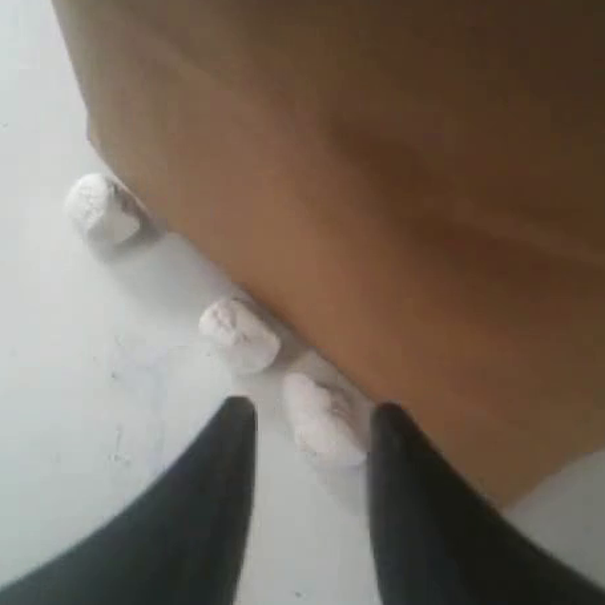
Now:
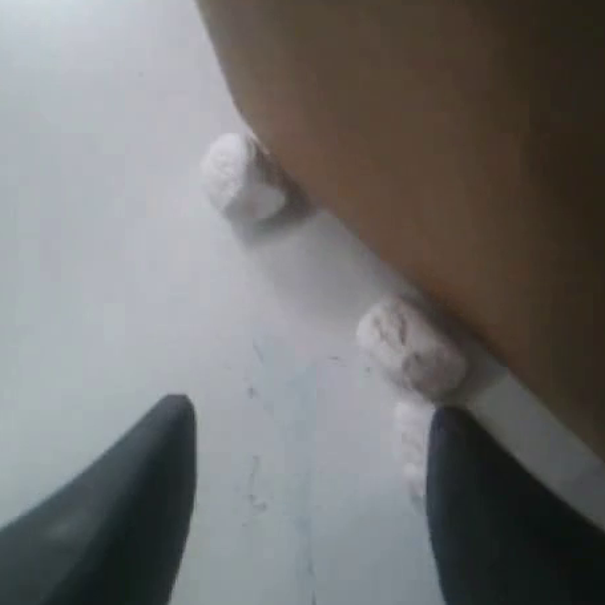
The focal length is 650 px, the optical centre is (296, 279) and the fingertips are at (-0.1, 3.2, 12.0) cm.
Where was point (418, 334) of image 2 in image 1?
[244, 321]
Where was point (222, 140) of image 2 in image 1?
[85, 178]
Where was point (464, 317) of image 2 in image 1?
[277, 305]
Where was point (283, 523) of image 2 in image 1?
[144, 474]
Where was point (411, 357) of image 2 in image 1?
[240, 336]
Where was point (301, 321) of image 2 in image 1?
[154, 318]
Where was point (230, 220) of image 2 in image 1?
[92, 241]
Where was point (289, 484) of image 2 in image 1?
[147, 445]
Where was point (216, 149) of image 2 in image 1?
[79, 185]
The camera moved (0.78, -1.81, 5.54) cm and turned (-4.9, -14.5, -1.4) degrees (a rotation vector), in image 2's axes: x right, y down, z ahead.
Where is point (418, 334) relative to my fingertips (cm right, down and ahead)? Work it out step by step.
In image 1: (244, 321)
Lens distortion: small
With the camera's turn undone = (244, 321) rotated by (4.9, 14.5, 1.4) degrees = (409, 266)
Shift in y = 266 - 334 = -68 px
Pixels from centre = 266 - 279 = -13 px
Depth = (focal length × move down - pixels from centre × move ahead) / shift = (650 × (-1.81) - (-13) × 5.54) / (-68) = (-1176.5 - (-72.02)) / (-68) = -1104.48 / (-68) = 16.2 cm
Right of the camera = (x - centre x) × depth / focal length = (418 - 296) × 16.2 / 650 = 3.0 cm
Down from the camera = (y - centre y) × depth / focal length = (334 - 279) × 16.2 / 650 = 1.4 cm
Offset = (right, down, depth) - fingertips = (3.0, 1.4, 16.2) - (-0.1, 3.2, 12.0) = (3.1, -1.8, 4.2) cm
Between the fingers? no
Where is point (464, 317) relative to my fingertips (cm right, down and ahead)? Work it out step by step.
In image 1: (277, 305)
Lens distortion: small
With the camera's turn undone = (277, 305) rotated by (4.9, 14.5, 1.4) degrees = (444, 251)
Shift in y = 251 - 317 = -66 px
Pixels from centre = 251 - 279 = -28 px
Depth = (focal length × move down - pixels from centre × move ahead) / shift = (650 × (-1.81) - (-28) × 5.54) / (-66) = (-1176.5 - (-155.12)) / (-66) = -1021.38 / (-66) = 15.5 cm
Right of the camera = (x - centre x) × depth / focal length = (464 - 296) × 15.5 / 650 = 4.0 cm
Down from the camera = (y - centre y) × depth / focal length = (317 - 279) × 15.5 / 650 = 0.9 cm
Offset = (right, down, depth) - fingertips = (4.0, 0.9, 15.5) - (-0.1, 3.2, 12.0) = (4.1, -2.3, 3.5) cm
Between the fingers? no
